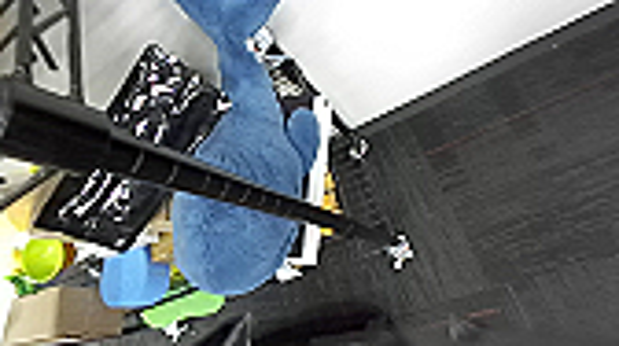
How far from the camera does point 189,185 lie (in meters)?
0.221

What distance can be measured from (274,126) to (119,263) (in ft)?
1.434

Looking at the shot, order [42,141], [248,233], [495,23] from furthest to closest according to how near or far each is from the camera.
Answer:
[495,23] > [248,233] > [42,141]

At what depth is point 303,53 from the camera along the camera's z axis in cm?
70.4

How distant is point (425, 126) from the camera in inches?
38.47

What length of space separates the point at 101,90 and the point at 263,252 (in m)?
0.502

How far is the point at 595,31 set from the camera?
0.837 meters

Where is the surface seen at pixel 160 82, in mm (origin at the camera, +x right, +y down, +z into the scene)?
(-173, -114, 396)

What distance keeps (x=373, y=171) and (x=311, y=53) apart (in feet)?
1.502

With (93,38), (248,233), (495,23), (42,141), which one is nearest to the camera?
(42,141)

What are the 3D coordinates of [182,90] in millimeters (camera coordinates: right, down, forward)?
(-151, -109, 410)

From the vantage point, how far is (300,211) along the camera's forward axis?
1.179 ft

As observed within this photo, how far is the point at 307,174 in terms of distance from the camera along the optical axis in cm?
47.2

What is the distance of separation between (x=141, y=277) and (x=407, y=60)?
78.4cm

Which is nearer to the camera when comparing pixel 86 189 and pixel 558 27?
pixel 86 189

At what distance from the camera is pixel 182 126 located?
1.399 feet

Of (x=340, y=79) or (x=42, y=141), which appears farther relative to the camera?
(x=340, y=79)

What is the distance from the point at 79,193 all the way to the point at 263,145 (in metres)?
0.237

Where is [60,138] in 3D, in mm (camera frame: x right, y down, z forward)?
(-106, -17, 142)

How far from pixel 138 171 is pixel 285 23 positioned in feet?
1.740

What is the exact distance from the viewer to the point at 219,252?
1.145ft

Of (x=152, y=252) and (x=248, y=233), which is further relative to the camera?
(x=152, y=252)

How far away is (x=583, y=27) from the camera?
0.851m
